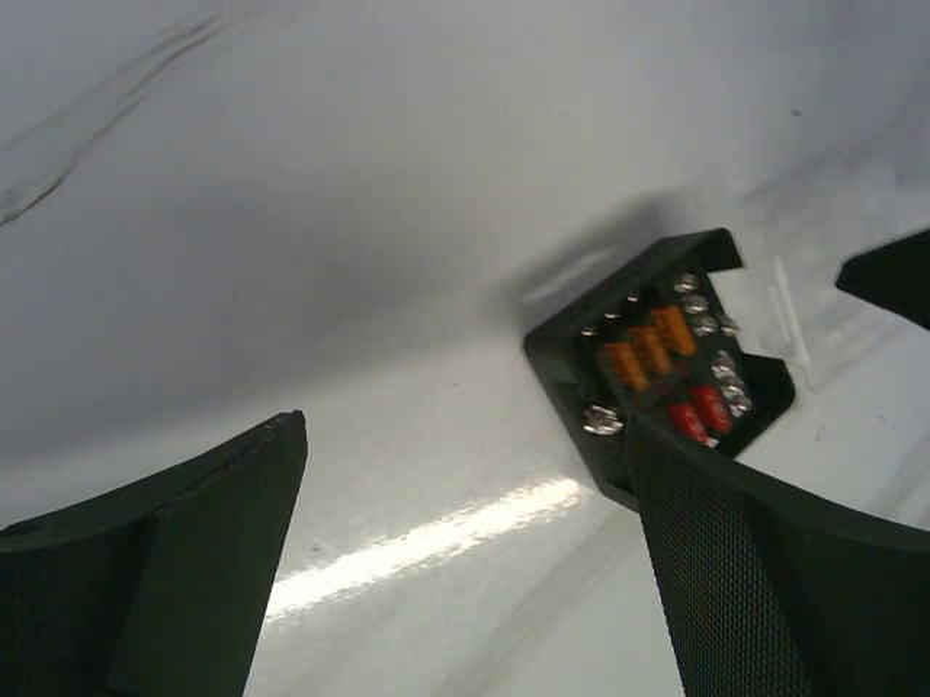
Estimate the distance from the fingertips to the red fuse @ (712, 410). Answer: 12.5 cm
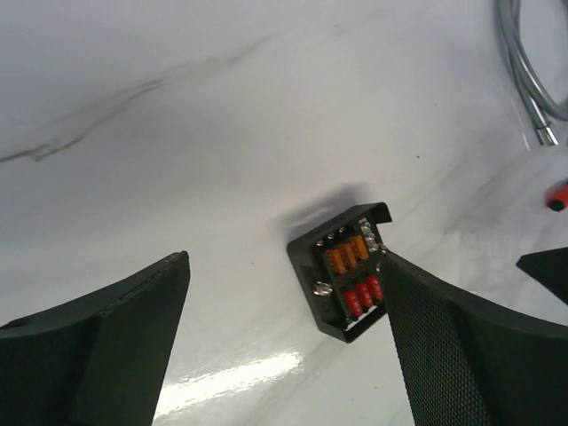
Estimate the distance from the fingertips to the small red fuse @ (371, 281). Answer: 15.7 cm
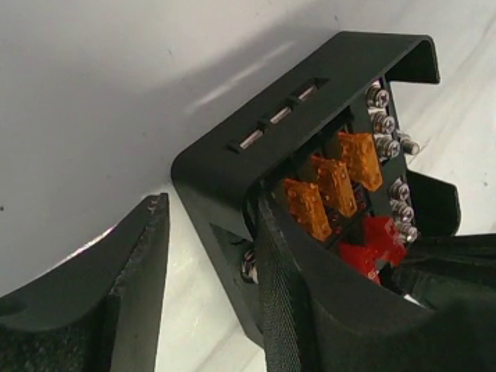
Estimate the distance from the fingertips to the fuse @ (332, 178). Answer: 4.2 cm
